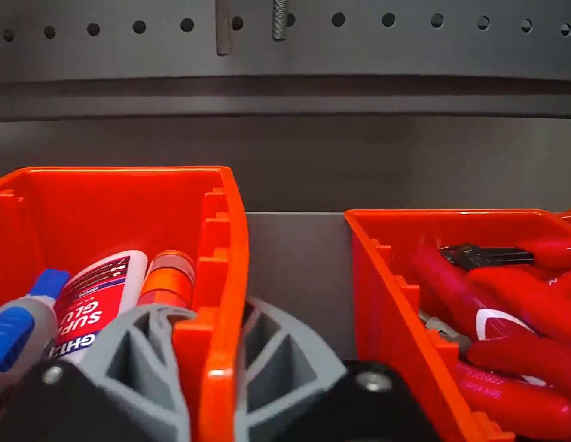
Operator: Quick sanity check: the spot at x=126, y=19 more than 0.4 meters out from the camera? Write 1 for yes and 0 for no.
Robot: 0
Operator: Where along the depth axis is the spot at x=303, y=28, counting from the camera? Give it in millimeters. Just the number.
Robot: 204
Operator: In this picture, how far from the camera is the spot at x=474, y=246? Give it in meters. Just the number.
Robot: 0.190
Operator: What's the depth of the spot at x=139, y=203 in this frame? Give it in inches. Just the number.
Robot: 7.2
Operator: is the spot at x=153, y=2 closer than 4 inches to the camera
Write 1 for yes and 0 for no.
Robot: 0
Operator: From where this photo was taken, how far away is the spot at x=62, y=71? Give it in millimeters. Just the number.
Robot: 202
